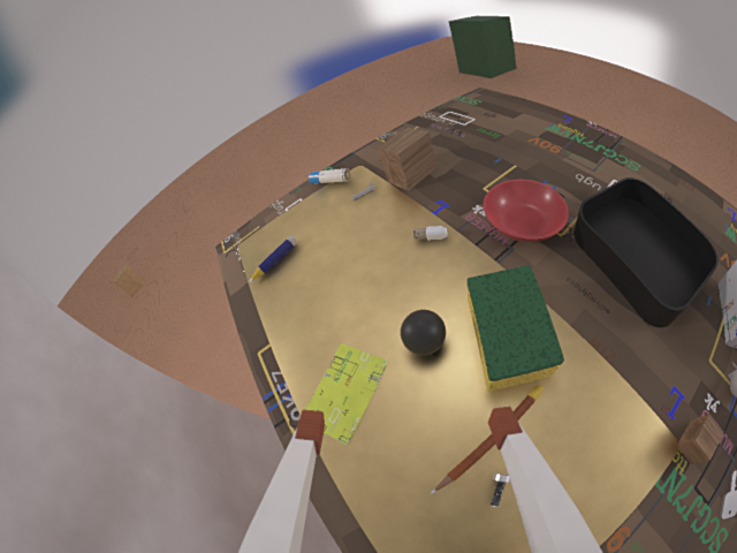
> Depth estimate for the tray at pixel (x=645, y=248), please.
around 228mm
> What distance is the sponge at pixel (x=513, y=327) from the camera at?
around 207mm
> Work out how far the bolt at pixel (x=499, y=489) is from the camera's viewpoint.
around 162mm
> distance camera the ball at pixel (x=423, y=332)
around 229mm
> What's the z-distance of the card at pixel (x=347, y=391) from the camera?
around 257mm
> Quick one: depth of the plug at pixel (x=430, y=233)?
around 322mm
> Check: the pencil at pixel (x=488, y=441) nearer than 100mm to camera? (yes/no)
no
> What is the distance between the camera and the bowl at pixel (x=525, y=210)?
around 312mm
